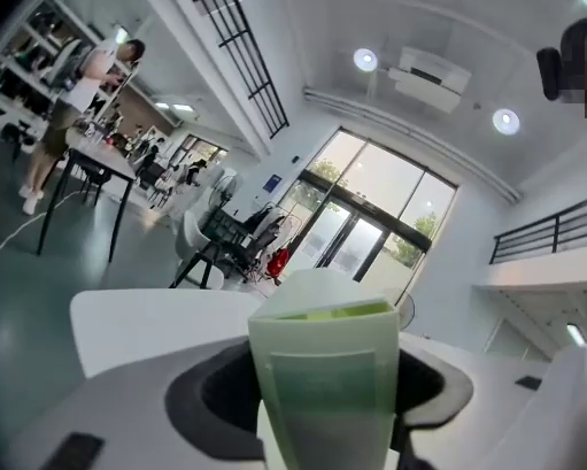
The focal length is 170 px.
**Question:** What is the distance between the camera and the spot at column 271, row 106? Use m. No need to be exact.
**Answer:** approx. 3.82 metres

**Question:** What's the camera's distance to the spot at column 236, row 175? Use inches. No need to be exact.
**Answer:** approx. 164 inches

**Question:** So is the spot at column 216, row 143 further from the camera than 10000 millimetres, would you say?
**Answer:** no

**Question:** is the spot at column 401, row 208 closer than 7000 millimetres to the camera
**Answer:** yes

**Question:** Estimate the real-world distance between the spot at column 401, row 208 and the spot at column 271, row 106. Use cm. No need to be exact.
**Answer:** approx. 396 centimetres

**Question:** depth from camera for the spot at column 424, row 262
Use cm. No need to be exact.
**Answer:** approx. 275 centimetres

